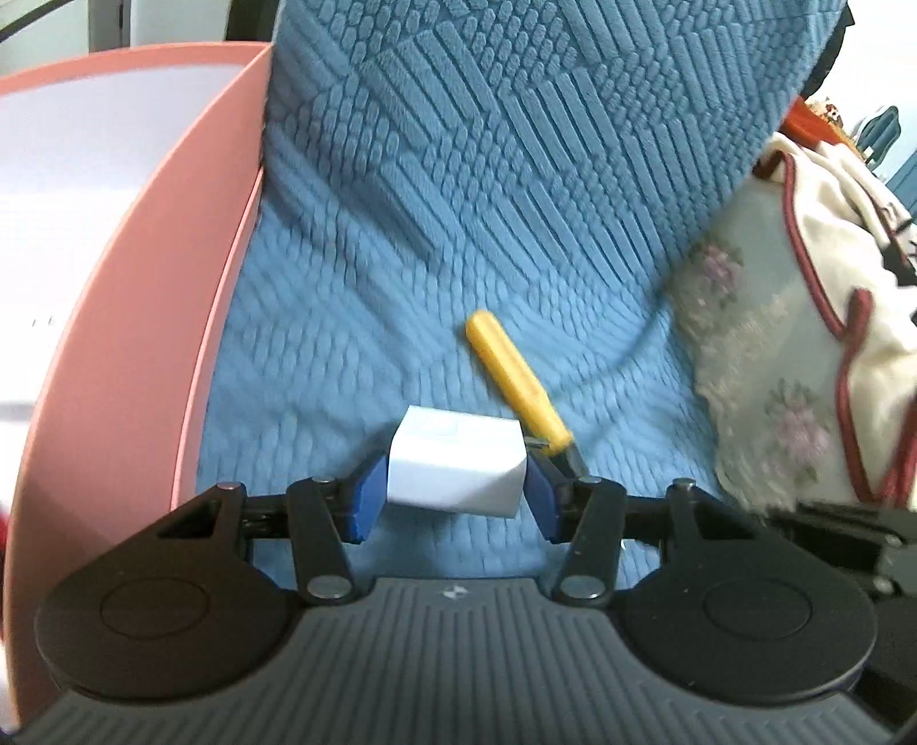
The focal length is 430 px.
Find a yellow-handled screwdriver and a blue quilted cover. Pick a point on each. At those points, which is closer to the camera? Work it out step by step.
Yellow-handled screwdriver: at (488, 340), depth ≈ 23.7 cm
Blue quilted cover: at (530, 161), depth ≈ 27.0 cm
Comparison: 23.7 < 27.0
Closer: yellow-handled screwdriver
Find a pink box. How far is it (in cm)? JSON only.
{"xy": [132, 167], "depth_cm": 21.5}
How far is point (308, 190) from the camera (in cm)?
25.5
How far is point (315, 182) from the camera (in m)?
0.254
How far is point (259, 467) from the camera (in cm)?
17.8
